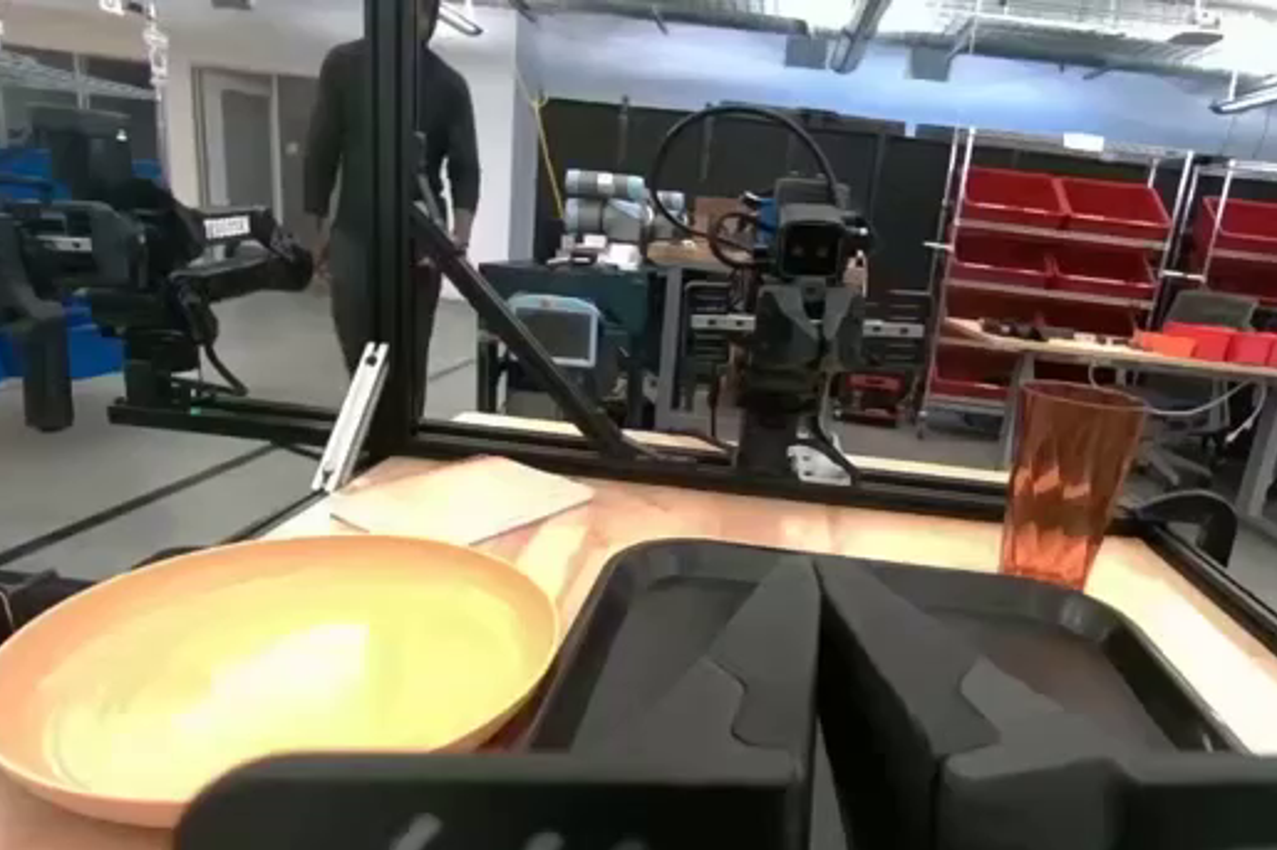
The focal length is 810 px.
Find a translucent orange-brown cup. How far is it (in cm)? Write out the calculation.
Location: (1082, 422)
Edges: (1015, 470), (1116, 495)
Apparent size = sqrt((1116 - 1015)^2 + (495 - 470)^2) = 104 px
Actual size ≈ 7.0 cm
Distance = focal length * actual size / apparent size = 810 * 7.0 / 104 = 54.5 cm
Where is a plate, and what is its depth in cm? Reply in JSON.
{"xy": [333, 643], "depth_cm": 44.3}
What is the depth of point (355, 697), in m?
0.40
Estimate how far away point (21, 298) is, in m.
0.61
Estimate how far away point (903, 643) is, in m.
0.08
